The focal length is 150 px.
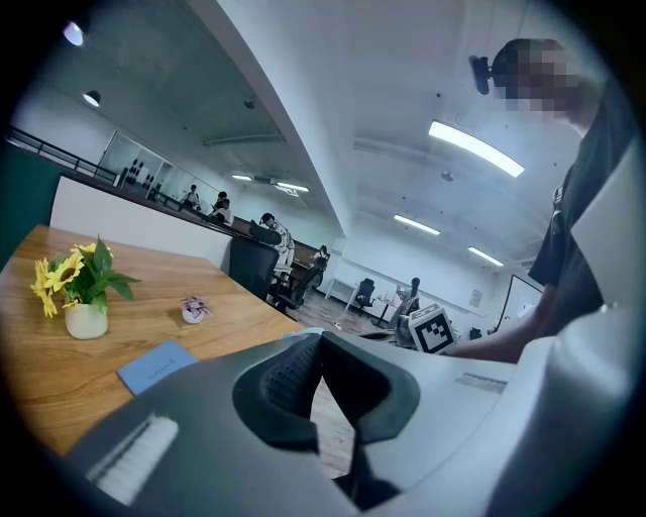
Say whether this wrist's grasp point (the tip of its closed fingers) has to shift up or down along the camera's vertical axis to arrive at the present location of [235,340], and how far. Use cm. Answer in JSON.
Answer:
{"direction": "down", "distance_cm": 19.8}

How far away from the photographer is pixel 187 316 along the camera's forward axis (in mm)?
328

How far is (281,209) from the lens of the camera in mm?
5269

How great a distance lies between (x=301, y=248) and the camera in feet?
16.42

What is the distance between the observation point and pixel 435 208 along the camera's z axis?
322.6 centimetres

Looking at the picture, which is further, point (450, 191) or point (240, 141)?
point (240, 141)

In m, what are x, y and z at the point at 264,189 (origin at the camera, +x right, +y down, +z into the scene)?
(-2.216, -2.589, 5.351)

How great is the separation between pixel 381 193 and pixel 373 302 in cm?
320.6

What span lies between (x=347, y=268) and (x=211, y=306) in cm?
456.1

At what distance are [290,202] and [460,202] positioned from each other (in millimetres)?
5048

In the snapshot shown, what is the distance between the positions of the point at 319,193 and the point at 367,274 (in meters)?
3.07

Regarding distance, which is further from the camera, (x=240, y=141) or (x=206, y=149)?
(x=206, y=149)

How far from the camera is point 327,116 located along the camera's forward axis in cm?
155.0

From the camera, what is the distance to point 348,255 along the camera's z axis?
16.052 ft

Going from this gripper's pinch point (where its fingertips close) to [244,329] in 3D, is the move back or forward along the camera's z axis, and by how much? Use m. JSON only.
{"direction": "forward", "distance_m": 0.351}

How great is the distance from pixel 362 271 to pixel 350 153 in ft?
10.95

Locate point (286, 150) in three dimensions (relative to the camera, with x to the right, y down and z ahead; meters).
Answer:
(-0.909, -2.627, 3.278)

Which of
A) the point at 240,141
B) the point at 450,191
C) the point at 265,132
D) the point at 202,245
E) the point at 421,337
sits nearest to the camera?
the point at 421,337

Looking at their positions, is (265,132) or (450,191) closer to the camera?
(450,191)

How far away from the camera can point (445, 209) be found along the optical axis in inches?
119.93

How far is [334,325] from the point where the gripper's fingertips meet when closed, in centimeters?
307.2

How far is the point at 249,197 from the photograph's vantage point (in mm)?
5416

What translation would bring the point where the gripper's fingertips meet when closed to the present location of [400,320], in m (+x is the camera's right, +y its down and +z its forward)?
(0.139, 0.068, 0.149)

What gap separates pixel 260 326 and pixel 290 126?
5.631 feet

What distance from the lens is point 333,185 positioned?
8.548ft

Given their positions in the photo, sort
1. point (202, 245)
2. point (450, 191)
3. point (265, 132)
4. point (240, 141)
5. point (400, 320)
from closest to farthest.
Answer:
point (400, 320) < point (202, 245) < point (450, 191) < point (265, 132) < point (240, 141)

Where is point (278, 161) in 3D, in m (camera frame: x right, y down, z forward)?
(-1.278, -2.740, 3.843)
